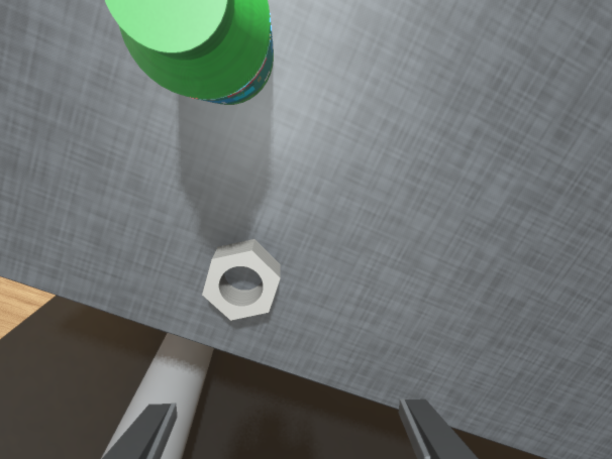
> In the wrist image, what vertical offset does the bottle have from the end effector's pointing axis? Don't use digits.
eleven centimetres up
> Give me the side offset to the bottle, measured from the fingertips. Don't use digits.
two centimetres to the left
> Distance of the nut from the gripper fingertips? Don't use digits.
eleven centimetres
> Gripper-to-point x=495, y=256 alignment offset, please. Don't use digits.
thirteen centimetres to the right; one centimetre up
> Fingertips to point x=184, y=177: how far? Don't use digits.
fourteen centimetres
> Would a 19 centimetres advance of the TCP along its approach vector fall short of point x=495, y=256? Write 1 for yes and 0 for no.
0
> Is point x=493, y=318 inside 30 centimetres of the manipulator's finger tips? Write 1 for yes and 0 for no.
1
